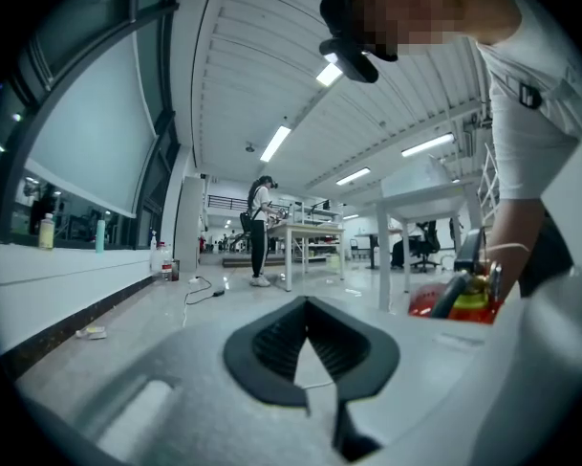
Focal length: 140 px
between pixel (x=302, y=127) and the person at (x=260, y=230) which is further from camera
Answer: pixel (x=302, y=127)
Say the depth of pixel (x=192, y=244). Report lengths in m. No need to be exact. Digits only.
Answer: 2.28
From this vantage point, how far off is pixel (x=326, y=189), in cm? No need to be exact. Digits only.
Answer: 461
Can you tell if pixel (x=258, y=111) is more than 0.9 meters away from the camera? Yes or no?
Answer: Yes.
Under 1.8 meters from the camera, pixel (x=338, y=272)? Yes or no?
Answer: No.
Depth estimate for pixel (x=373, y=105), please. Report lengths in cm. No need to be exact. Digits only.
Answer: 166
